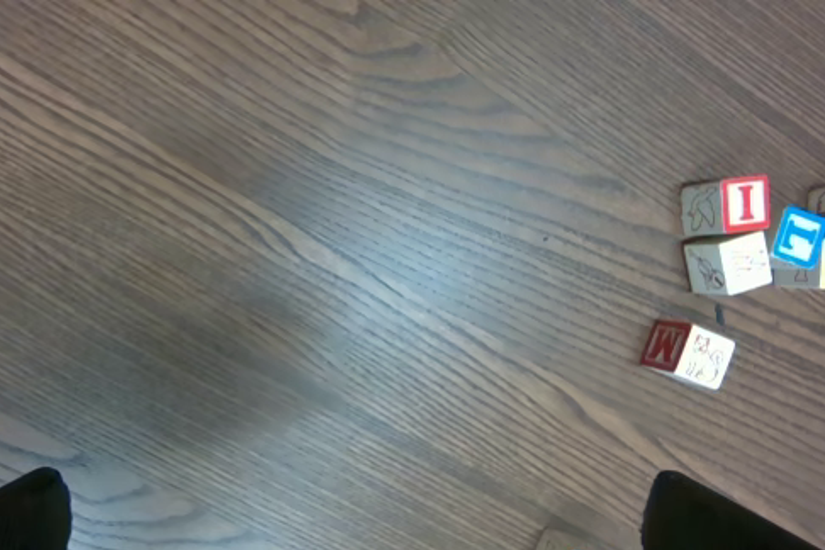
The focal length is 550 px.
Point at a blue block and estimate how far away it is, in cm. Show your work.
Pixel: (805, 228)
Endpoints: (792, 263), (808, 213)
Apparent size = √((808 − 792)² + (263 − 213)²) = 52 px
True size ≈ 3.0 cm
Depth = focal length × true size / apparent size = 550 × 3.0 / 52 = 31.7 cm
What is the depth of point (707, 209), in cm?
31.4
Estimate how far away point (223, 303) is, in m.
0.298
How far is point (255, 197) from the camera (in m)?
0.296
